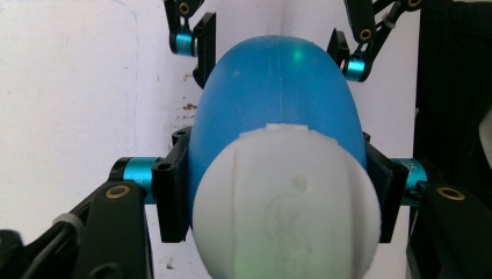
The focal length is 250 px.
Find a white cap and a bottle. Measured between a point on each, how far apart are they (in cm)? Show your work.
White cap: pixel (283, 204), depth ~ 5.5 cm
Bottle: pixel (279, 92), depth ~ 7.7 cm
Difference across the image ~ 2.8 cm
Depth difference = 7.7 - 5.5 = 2.2 cm
Distance = sqrt(difference across the image**2 + depth difference**2) = sqrt(2.8**2 + 2.2**2) = 3.6 cm
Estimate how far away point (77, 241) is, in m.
0.066
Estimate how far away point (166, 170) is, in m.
0.077
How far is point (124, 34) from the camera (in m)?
0.278
